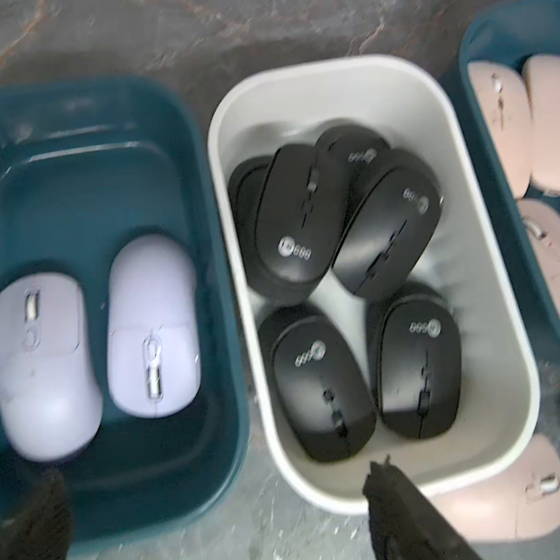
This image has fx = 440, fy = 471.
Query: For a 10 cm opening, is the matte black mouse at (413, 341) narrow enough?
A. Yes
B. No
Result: A
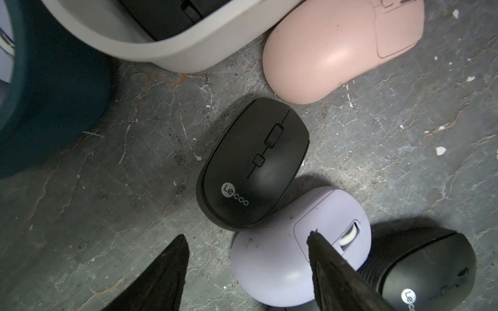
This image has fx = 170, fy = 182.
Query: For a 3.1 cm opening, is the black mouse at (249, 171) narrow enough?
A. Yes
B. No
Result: B
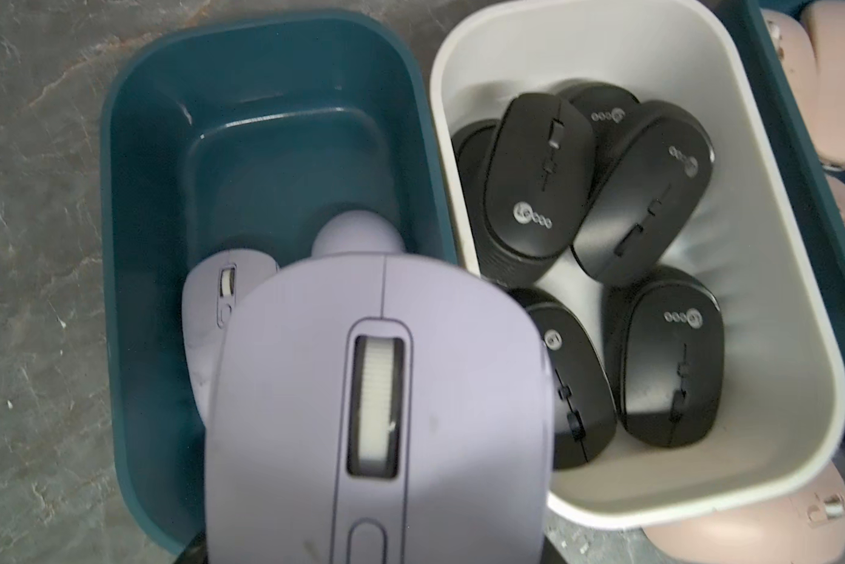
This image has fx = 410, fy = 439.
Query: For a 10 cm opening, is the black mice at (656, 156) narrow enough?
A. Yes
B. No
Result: A
